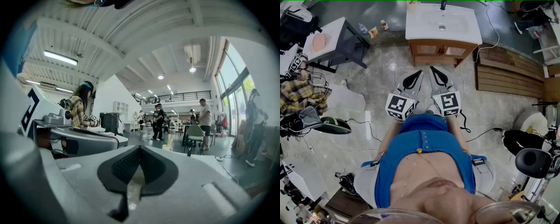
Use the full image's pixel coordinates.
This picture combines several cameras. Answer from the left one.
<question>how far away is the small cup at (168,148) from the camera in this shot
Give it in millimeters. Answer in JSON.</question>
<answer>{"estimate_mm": 650}</answer>
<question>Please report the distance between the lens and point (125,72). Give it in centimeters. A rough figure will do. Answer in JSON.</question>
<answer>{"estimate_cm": 652}</answer>
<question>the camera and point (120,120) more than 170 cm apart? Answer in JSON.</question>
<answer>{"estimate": true}</answer>
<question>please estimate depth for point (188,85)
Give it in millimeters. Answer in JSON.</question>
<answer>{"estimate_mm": 5355}</answer>
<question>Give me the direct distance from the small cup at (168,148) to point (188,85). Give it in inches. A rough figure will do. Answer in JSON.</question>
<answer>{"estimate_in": 280}</answer>
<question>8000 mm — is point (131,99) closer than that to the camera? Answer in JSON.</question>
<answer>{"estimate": true}</answer>
